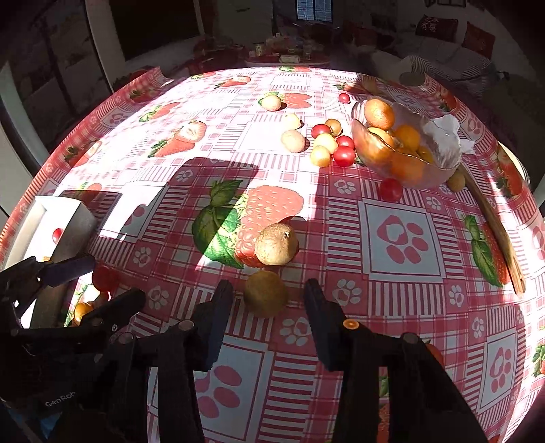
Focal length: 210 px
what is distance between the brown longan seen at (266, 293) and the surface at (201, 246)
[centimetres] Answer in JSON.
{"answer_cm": 6.6}
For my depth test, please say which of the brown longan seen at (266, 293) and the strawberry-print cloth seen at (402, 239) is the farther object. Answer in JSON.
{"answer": "strawberry-print cloth"}
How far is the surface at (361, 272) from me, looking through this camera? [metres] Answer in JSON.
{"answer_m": 0.128}
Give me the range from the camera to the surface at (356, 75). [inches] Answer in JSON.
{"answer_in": 14.9}
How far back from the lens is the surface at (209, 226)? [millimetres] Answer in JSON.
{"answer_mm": 158}
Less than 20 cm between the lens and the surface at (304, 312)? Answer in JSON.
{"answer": true}
